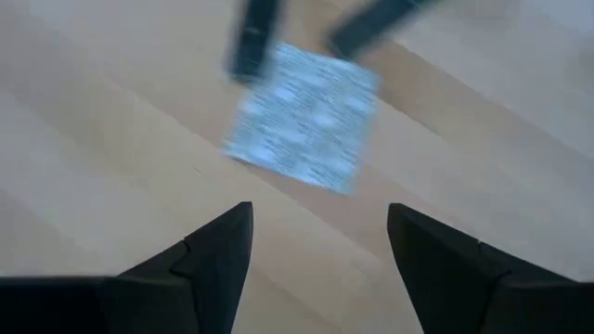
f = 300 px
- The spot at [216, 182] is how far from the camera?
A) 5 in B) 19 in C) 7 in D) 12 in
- C
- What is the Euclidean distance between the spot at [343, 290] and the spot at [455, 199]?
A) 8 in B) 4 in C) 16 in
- B
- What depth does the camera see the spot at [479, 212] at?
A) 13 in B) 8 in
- B
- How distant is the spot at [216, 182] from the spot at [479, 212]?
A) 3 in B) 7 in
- B
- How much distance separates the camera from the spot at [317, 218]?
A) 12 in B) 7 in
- B
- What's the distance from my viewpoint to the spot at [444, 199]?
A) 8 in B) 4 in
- A
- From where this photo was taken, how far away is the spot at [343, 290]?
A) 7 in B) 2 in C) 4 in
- A
